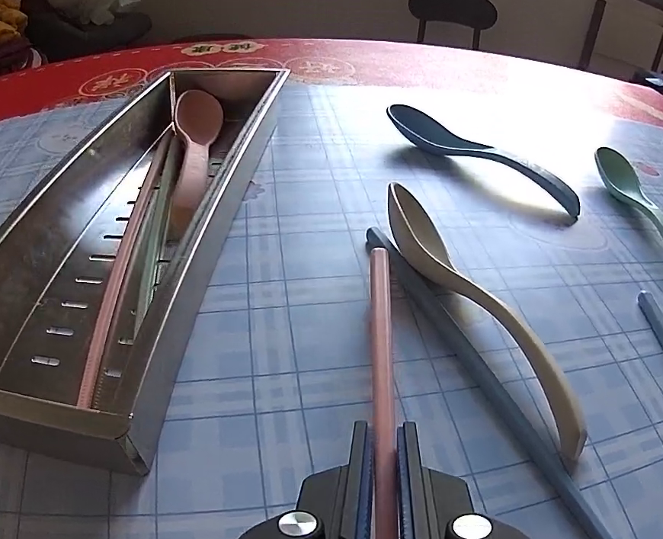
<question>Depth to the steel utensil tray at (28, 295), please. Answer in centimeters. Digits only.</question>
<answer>18.1</answer>
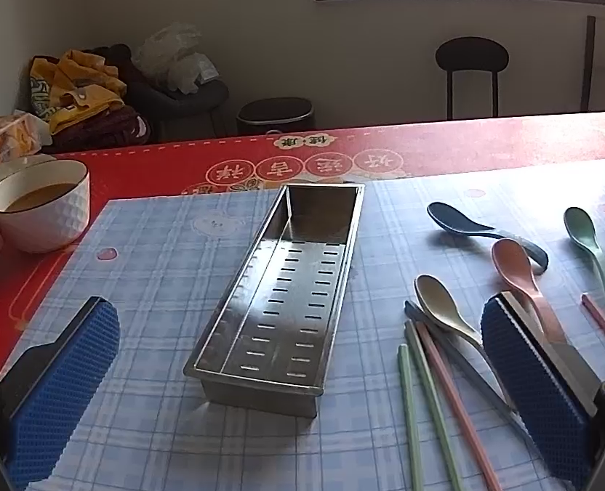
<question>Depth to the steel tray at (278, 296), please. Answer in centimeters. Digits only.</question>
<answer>41.9</answer>
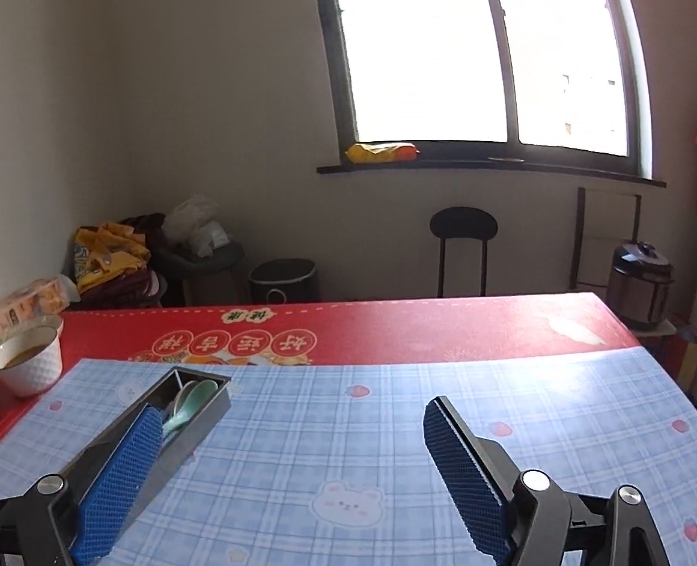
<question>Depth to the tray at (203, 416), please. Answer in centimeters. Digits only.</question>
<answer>37.0</answer>
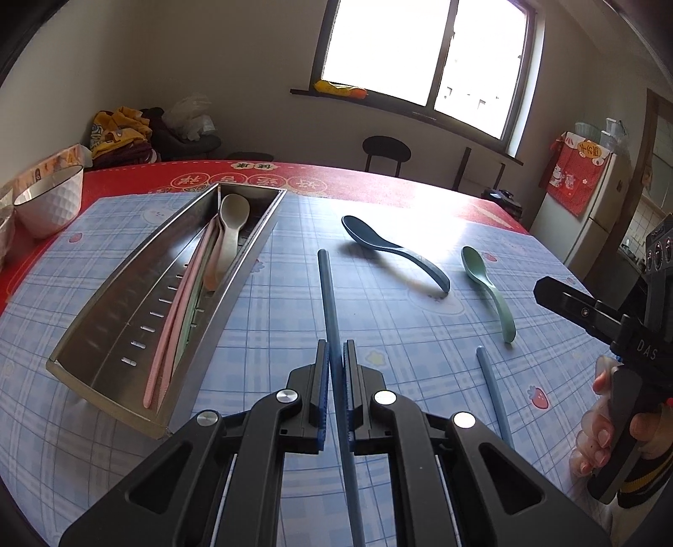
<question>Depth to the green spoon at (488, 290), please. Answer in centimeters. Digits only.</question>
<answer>25.7</answer>
